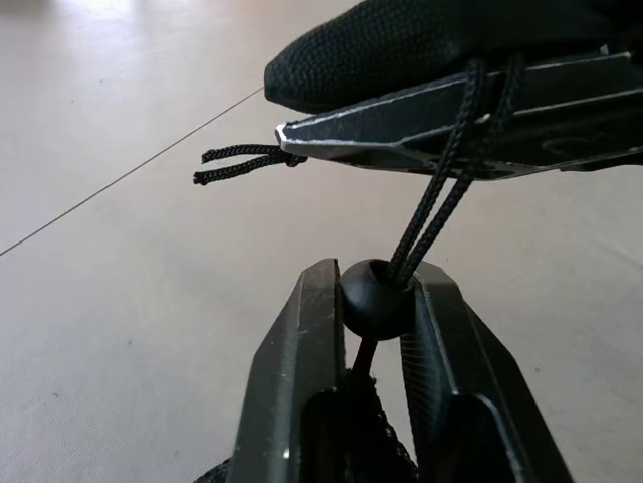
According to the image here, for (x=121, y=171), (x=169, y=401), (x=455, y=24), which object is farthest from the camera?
(x=121, y=171)

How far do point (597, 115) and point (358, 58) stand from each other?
4.1cm

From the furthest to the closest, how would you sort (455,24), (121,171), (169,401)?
(121,171) → (169,401) → (455,24)

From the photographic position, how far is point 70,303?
0.531ft

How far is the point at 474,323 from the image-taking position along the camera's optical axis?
0.226 ft

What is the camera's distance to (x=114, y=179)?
0.21 m

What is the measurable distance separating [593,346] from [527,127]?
0.583 feet

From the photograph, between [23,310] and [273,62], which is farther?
[23,310]

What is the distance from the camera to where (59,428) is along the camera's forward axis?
0.13 meters

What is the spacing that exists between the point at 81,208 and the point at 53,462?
0.387 feet

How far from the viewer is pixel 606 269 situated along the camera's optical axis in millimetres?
229

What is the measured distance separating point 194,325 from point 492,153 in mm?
137

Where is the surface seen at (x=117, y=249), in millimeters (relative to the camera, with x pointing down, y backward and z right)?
(3, -184, -96)

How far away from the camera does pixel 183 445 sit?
136mm

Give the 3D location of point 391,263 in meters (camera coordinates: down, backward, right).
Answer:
(0.004, -0.081, 0.014)

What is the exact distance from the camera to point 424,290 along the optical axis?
77 millimetres

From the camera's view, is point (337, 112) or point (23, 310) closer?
point (337, 112)

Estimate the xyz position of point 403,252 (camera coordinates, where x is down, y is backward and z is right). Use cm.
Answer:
(0.2, -7.7, 1.6)

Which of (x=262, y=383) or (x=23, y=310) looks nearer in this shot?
(x=262, y=383)

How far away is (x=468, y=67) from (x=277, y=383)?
0.06 metres

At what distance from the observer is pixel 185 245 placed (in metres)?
0.19

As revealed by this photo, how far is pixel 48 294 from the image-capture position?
0.534ft

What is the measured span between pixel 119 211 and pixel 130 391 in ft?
0.31
